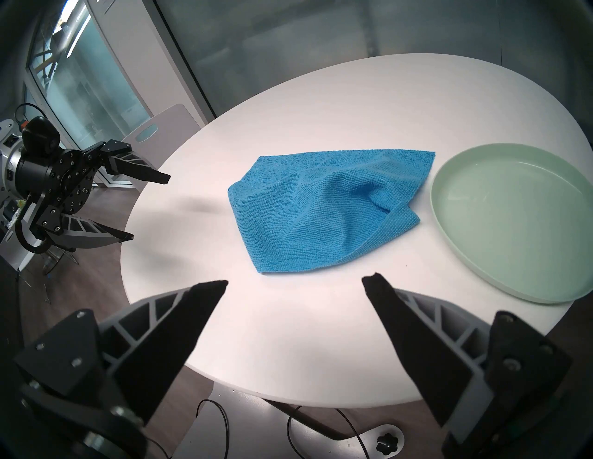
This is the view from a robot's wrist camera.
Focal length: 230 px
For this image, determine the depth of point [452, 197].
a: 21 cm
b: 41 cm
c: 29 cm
a: 21 cm
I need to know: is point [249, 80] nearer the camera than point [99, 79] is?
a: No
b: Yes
b: Yes
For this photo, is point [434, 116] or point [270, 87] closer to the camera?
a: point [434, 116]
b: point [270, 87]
a: point [434, 116]
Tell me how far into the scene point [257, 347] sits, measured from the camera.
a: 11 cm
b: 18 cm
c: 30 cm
b: 18 cm
